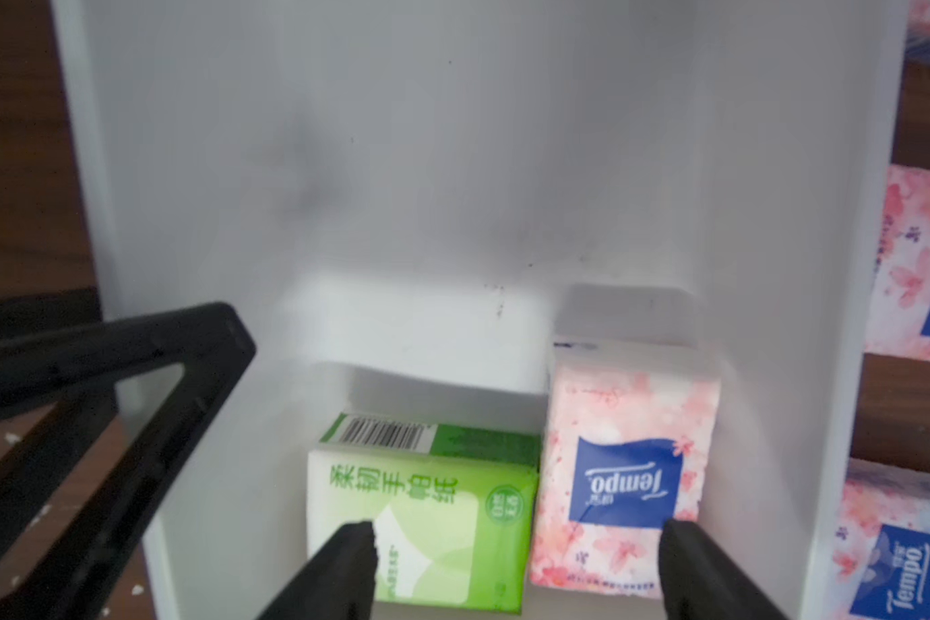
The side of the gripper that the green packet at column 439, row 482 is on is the left.
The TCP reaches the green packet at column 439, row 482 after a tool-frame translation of 2.1 cm to the left, 2.6 cm down and 4.1 cm forward.
